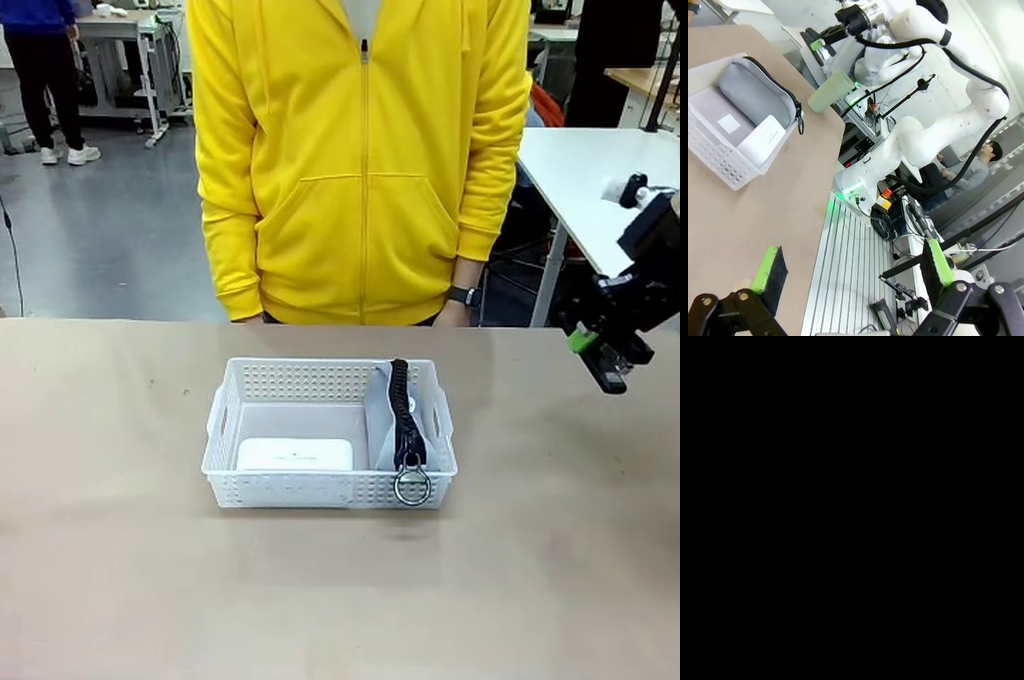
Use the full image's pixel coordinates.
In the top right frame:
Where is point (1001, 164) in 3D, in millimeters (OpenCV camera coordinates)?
(1719, -55, 2643)

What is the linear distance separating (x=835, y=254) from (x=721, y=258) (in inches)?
19.48

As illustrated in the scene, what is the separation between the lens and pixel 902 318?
725 millimetres

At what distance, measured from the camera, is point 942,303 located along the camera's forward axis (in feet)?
0.270

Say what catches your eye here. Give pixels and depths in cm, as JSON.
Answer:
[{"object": "pale green cup", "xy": [830, 91], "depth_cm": 86.5}, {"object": "flat white box", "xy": [762, 136], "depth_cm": 39.5}]

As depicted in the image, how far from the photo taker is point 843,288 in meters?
0.685

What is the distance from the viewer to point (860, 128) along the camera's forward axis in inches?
66.50

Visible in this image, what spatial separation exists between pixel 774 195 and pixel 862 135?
1.478m

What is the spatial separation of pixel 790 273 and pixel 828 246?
14.81 inches

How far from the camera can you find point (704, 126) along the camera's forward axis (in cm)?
31.8

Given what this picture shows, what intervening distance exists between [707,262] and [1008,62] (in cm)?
295.4

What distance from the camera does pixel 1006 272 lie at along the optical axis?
211.6 centimetres

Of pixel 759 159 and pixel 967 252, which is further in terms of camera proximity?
pixel 967 252

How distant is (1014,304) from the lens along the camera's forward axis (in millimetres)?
75

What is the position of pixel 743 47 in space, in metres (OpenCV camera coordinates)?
(-0.373, -0.414, 0.729)

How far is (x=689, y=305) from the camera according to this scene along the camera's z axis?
21.6cm

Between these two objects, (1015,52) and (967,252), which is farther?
(1015,52)

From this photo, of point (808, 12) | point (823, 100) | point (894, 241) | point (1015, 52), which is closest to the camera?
point (823, 100)
